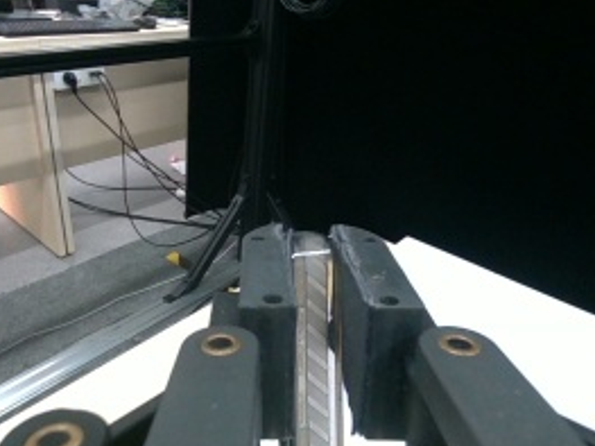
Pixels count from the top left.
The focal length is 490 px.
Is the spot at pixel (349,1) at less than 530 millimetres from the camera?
No
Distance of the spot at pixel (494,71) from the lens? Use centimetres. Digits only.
105
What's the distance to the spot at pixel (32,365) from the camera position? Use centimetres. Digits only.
128
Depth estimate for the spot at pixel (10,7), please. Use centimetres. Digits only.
163
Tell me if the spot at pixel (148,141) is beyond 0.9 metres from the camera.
Yes
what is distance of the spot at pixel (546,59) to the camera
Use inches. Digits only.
39
